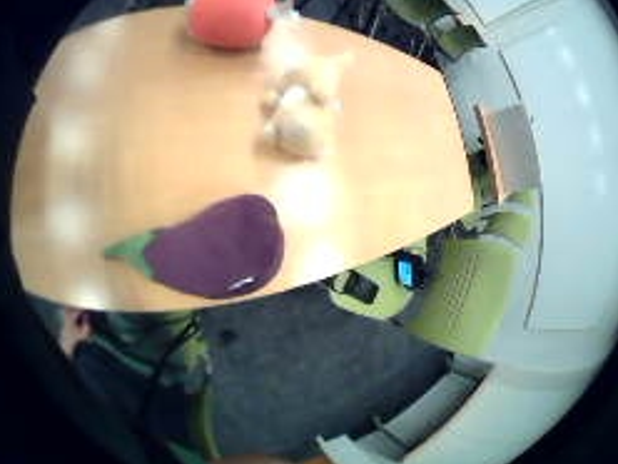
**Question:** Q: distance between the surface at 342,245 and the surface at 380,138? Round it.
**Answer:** 20cm

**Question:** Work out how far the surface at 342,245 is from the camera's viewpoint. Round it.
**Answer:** 27cm

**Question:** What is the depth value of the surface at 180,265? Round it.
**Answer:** 16cm

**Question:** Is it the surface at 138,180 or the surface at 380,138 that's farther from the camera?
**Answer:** the surface at 380,138

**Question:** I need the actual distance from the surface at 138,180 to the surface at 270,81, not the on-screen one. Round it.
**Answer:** 21cm

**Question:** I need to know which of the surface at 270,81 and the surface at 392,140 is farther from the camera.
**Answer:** the surface at 392,140

